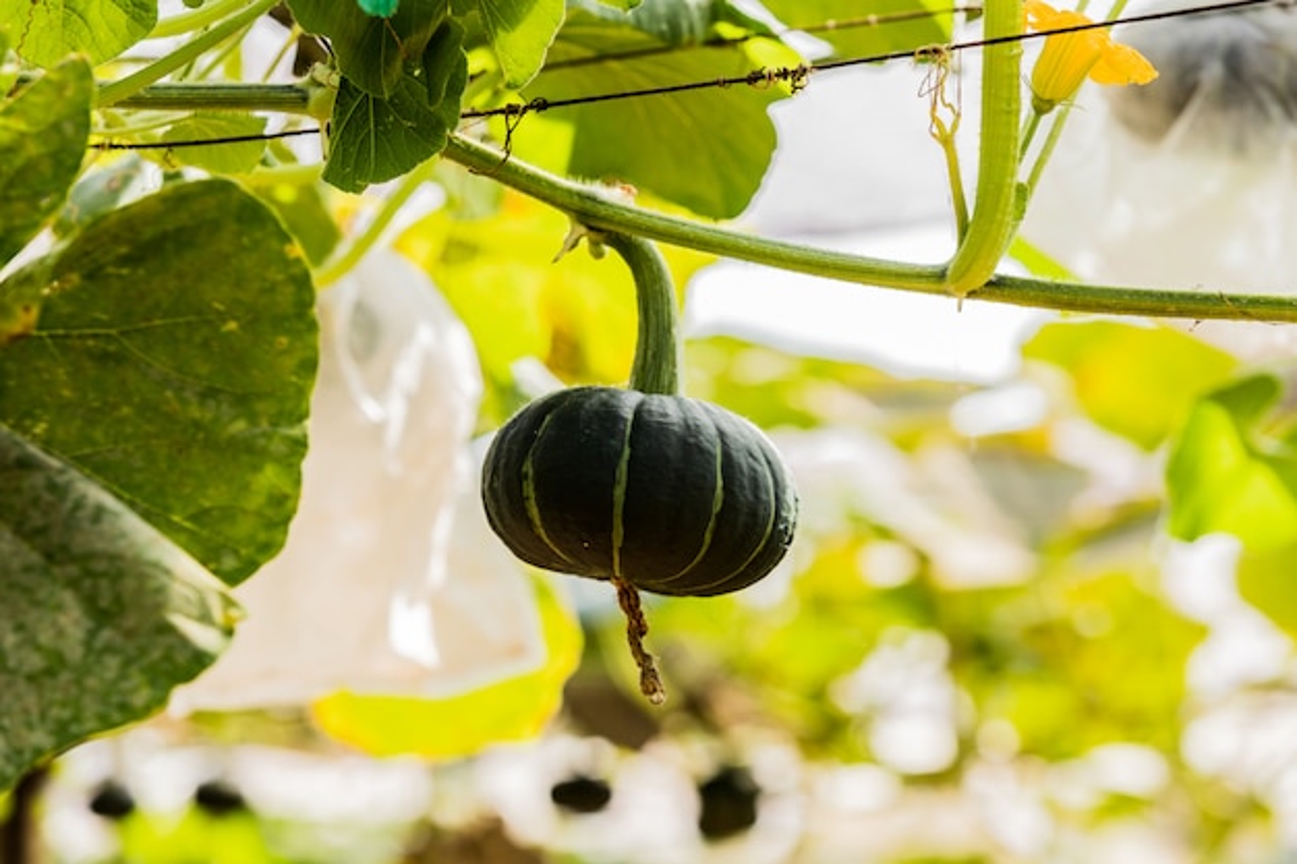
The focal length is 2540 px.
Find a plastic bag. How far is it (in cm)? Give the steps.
Location: (384, 523)
Edge pixels: (359, 688), (417, 270)
Apparent size = √((417 − 359)² + (688 − 270)²) = 422 px
Real size ≈ 25.3 cm
Distance from the camera = focal length × real size ÷ apparent size = 2540 × 25.3 ÷ 422 = 152.3 cm
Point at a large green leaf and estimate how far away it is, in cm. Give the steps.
Location: (1132, 373)
Edge pixels: (1024, 349), (1215, 386)
Apparent size = √((1215 − 1024)² + (386 − 349)²) = 195 px
Real size ≈ 18.5 cm
Distance from the camera = focal length × real size ÷ apparent size = 2540 × 18.5 ÷ 195 = 241.0 cm
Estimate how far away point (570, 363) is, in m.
1.972
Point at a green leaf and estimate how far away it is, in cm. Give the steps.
Location: (655, 123)
Edge pixels: (529, 88), (773, 139)
Apparent size = √((773 − 529)² + (139 − 88)²) = 249 px
Real size ≈ 13.1 cm
Distance from the camera = focal length × real size ÷ apparent size = 2540 × 13.1 ÷ 249 = 133.6 cm
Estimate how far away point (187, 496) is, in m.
1.033
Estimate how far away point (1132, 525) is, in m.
2.719
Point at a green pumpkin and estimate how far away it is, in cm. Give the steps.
Location: (641, 492)
Edge pixels: (487, 467), (794, 516)
Apparent size = √((794 − 487)² + (516 − 467)²) = 311 px
Real size ≈ 13.1 cm
Distance from the camera = focal length × real size ÷ apparent size = 2540 × 13.1 ÷ 311 = 107.0 cm
